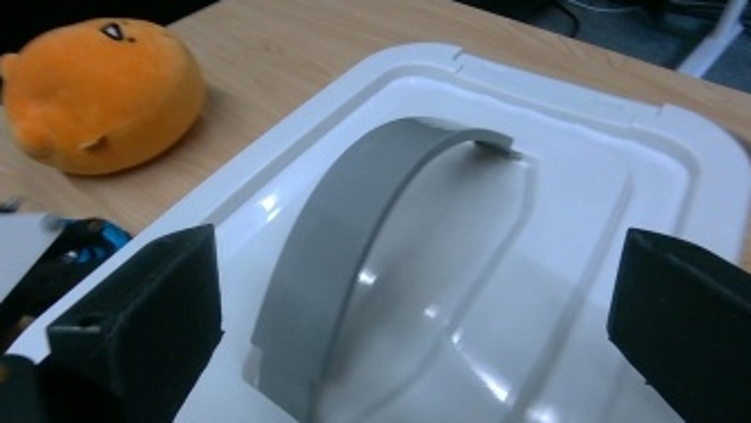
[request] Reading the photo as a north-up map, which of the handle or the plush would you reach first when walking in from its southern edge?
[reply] The handle
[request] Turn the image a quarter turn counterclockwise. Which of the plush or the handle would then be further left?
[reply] The plush
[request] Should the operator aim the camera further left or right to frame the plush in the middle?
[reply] Left
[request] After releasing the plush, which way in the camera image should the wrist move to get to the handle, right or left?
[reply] Right
